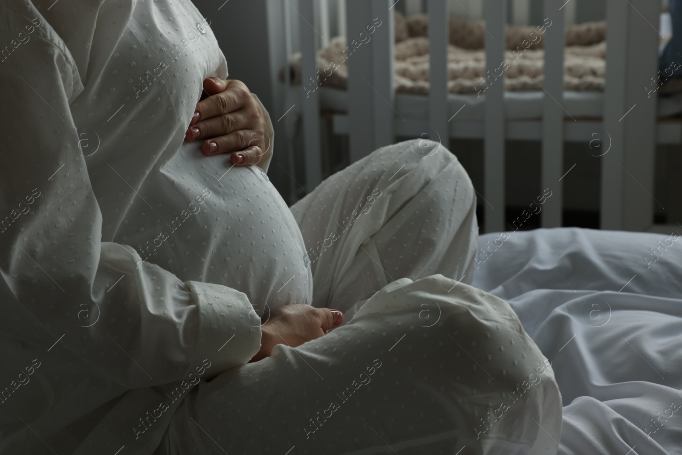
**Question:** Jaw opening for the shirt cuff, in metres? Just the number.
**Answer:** 0.11

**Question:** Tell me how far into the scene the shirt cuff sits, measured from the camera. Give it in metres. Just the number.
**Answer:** 1.21

